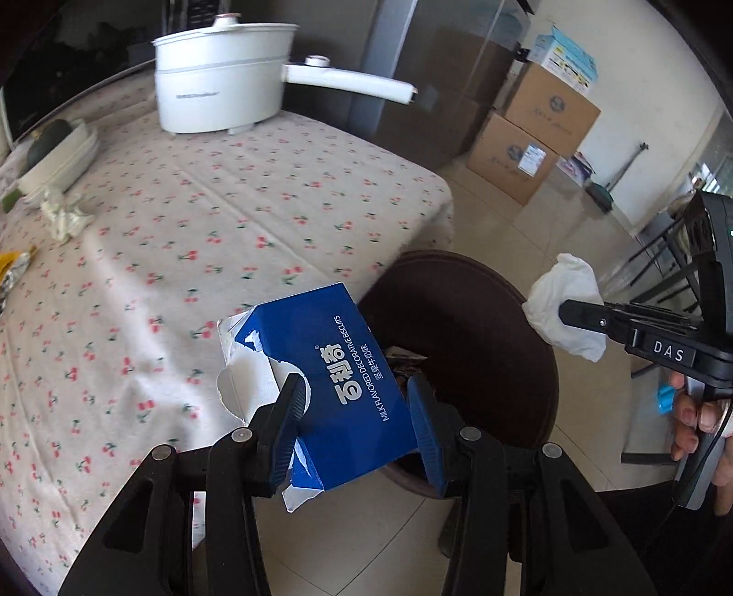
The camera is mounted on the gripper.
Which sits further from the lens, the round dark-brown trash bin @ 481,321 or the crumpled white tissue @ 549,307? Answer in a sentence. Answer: Of the pair the crumpled white tissue @ 549,307 and the round dark-brown trash bin @ 481,321, the one farther out is the round dark-brown trash bin.
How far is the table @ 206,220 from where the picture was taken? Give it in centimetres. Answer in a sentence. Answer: From the lens, the table @ 206,220 is about 23.0 centimeters away.
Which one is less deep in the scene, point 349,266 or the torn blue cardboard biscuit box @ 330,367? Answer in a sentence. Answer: Of point 349,266 and the torn blue cardboard biscuit box @ 330,367, the camera is closer to the torn blue cardboard biscuit box @ 330,367.
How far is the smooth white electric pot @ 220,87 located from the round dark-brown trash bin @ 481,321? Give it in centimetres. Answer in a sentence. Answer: The smooth white electric pot @ 220,87 and the round dark-brown trash bin @ 481,321 are 49.5 centimeters apart.
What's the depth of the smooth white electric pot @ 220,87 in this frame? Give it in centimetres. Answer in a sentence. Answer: The smooth white electric pot @ 220,87 lies at roughly 26.1 centimeters from the camera.
